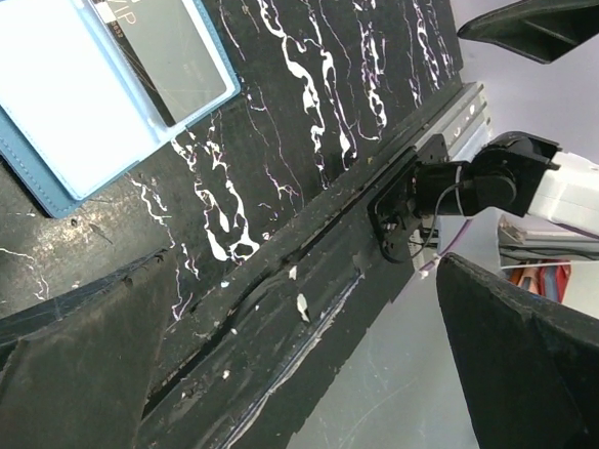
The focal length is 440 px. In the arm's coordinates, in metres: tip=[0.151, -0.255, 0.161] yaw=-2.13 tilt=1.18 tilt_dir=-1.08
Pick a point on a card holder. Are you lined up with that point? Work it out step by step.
Card holder: pixel (19, 47)
Going straight down, the gripper lands at: (96, 248)
Gap right in the image ≈ -0.045 m
Gap up in the image ≈ 0.097 m
Image right, in the arm's axes = (cos(yaw), sin(yaw)) = (cos(-2.13), sin(-2.13)) = (-0.531, -0.848)
Image up, in the arm's axes = (-sin(yaw), cos(yaw)) = (0.848, -0.531)
Move = gap right × image right + gap up × image up = -0.045 × (-0.531, -0.848) + 0.097 × (0.848, -0.531) = (0.106, -0.013) m
Target = tip + move = (0.151, -0.255) + (0.106, -0.013) = (0.257, -0.268) m
Length of the move = √(0.106² + (-0.013)²) = 0.107 m
Lined up (within 0.02 m)? 0.107 ≥ 0.02, so no
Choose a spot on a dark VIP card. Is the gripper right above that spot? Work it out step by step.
Dark VIP card: pixel (136, 1)
Going straight down, the gripper lands at: (96, 248)
Gap right in the image ≈ 0.012 m
Gap up in the image ≈ 0.142 m
Image right, in the arm's axes = (cos(yaw), sin(yaw)) = (cos(-2.13), sin(-2.13)) = (-0.531, -0.848)
Image up, in the arm's axes = (-sin(yaw), cos(yaw)) = (0.848, -0.531)
Move = gap right × image right + gap up × image up = 0.012 × (-0.531, -0.848) + 0.142 × (0.848, -0.531) = (0.114, -0.086) m
Target = tip + move = (0.151, -0.255) + (0.114, -0.086) = (0.265, -0.341) m
Length of the move = √(0.114² + (-0.086)²) = 0.143 m
Lined up (within 0.02 m)? 0.143 ≥ 0.02, so no
